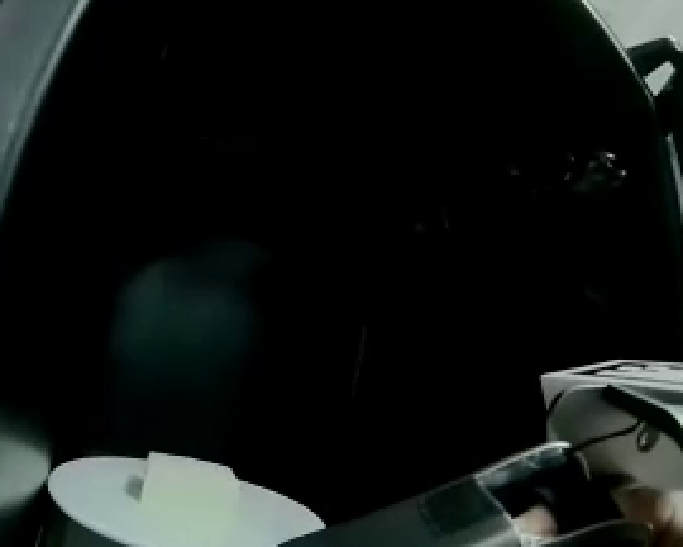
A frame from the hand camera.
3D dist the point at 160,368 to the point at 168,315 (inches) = 2
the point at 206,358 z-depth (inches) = 13
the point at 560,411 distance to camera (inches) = 5
